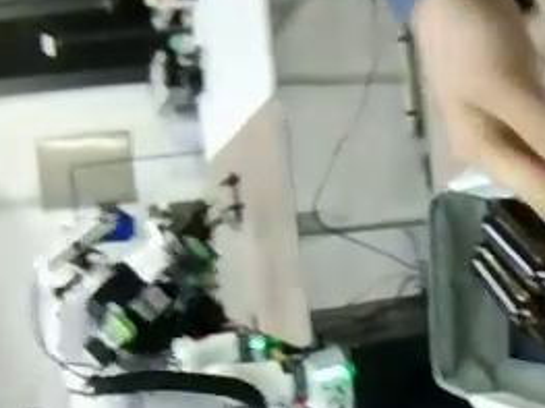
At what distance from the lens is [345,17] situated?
87.49 inches

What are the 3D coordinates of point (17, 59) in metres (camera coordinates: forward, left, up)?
(5.944, 2.093, 1.219)

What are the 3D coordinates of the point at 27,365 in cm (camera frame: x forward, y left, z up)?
(554.4, 189.9, -119.6)

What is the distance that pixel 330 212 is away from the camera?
6.913ft

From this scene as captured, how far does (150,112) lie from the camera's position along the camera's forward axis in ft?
19.762

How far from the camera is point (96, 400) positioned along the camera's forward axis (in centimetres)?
72.4

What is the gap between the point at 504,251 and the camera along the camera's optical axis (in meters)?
0.741

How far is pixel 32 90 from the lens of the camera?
5907mm

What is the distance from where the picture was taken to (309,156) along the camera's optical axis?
7.083 ft

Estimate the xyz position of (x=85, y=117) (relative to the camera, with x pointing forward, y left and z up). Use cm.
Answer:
(596.5, 149.7, 71.6)

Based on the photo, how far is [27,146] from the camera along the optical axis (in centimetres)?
585.4

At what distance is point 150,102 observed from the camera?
6037 mm

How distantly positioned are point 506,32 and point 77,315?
1.638 ft

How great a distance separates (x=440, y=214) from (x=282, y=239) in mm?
1044

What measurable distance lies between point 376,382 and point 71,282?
4.001 feet
